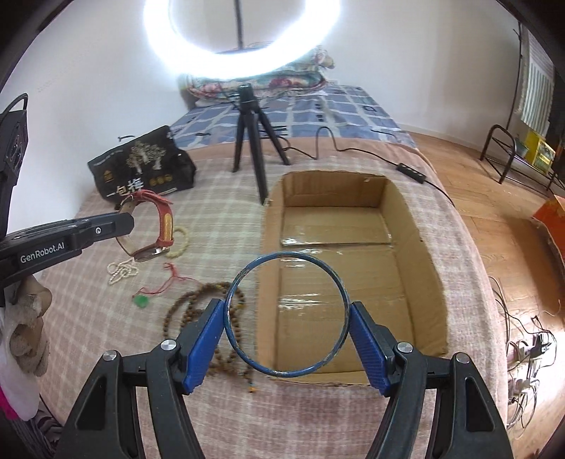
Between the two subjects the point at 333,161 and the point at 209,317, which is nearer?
the point at 209,317

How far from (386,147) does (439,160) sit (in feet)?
3.24

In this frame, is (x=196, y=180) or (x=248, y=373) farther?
(x=196, y=180)

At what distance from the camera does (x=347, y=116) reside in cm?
68.0

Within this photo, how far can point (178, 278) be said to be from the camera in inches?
10.87

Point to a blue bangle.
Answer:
(288, 374)

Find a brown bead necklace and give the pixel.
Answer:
(195, 313)

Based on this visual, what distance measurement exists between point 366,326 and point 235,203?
0.32 m

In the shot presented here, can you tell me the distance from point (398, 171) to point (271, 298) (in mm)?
380

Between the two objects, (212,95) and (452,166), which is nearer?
(212,95)

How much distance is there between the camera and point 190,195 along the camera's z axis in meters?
0.40

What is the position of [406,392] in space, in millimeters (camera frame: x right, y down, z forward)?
(38, 46, 48)

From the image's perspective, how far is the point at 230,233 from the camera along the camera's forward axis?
1.056 feet

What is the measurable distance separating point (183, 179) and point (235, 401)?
0.39 meters

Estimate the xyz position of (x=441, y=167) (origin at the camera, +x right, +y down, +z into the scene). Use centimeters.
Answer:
(95.2, -47.0, 100.4)

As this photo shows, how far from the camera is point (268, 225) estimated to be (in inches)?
9.89

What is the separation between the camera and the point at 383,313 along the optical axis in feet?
0.71

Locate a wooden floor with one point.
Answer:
(512, 229)

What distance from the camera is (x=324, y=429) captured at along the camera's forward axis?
152 mm

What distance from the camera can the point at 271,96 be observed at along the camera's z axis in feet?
3.00
